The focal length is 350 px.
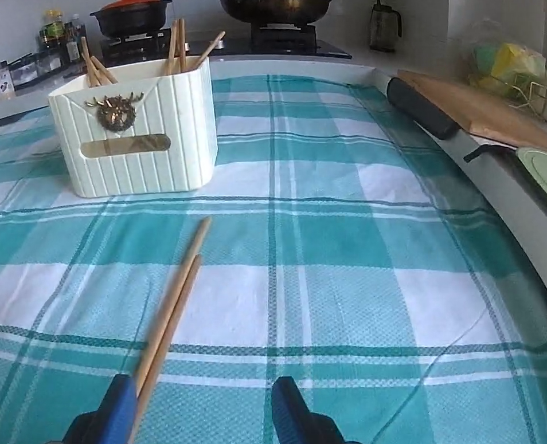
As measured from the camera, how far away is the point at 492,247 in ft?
1.001

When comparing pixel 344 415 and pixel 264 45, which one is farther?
pixel 264 45

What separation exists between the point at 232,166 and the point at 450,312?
10.95 inches

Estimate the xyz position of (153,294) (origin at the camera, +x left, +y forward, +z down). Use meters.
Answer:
(0.086, 0.241, 0.052)

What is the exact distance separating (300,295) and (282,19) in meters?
0.868

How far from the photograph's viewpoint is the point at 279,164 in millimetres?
410

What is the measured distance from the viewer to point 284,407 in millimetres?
94

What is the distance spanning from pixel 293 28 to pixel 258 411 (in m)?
1.011

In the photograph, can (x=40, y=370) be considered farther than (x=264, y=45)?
No

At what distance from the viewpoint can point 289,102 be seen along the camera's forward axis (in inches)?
24.75

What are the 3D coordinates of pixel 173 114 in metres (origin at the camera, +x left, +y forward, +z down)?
(0.089, 0.313, -0.104)

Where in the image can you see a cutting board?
(483, 114)

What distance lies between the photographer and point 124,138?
0.323 m

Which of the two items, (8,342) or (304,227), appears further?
(304,227)

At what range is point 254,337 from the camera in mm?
216

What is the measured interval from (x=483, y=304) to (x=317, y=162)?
246mm

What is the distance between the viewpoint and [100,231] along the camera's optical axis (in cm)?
30.3

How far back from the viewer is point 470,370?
19.6cm
